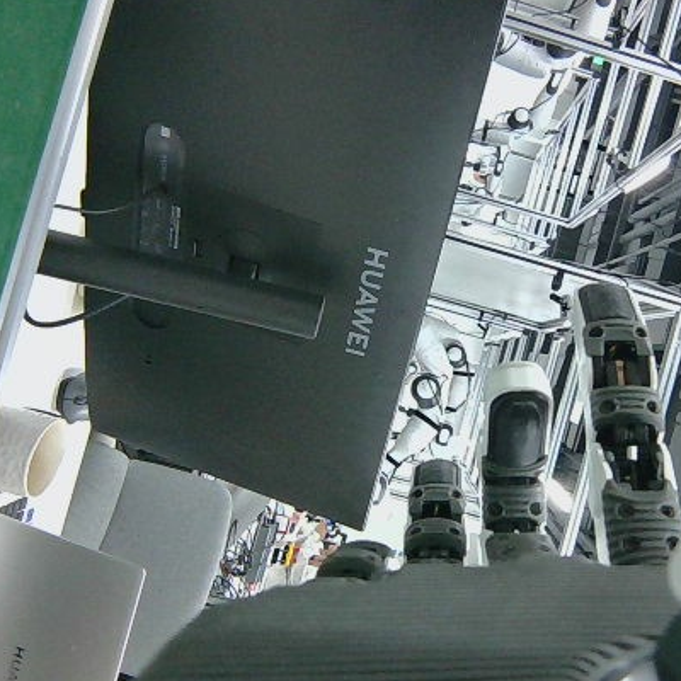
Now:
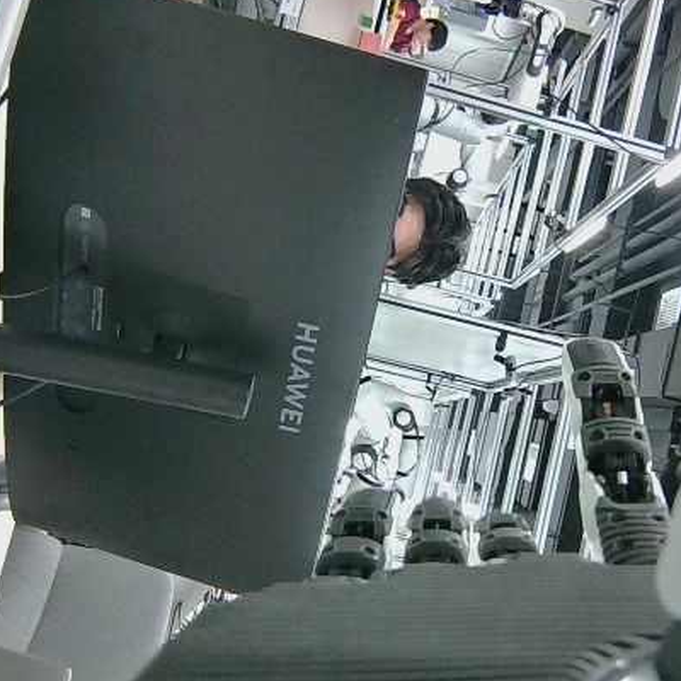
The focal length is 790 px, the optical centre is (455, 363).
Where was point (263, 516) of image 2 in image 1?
[327, 435]
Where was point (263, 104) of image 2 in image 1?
[341, 25]
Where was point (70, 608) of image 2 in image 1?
[135, 519]
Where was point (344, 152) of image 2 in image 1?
[420, 76]
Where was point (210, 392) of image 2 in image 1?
[282, 311]
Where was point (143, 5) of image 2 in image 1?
out of view
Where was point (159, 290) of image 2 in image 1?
[234, 210]
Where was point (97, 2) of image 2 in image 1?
out of view
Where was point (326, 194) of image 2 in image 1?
[400, 119]
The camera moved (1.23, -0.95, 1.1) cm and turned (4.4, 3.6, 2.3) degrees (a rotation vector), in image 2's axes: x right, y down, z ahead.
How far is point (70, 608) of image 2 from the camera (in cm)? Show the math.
Match in image 1: (135, 519)
Lens distortion: small
Without the rotation = (135, 519) rotated by (-4.4, -3.6, -2.3) degrees = (77, 603)
Shift in x = 77 - 70 = 7 px, too small to triangulate
Depth by eye ≈ 168.4 cm
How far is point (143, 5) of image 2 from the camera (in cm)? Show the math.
Match in image 1: out of view, so can't triangulate
Depth by eye ≈ 58.0 cm
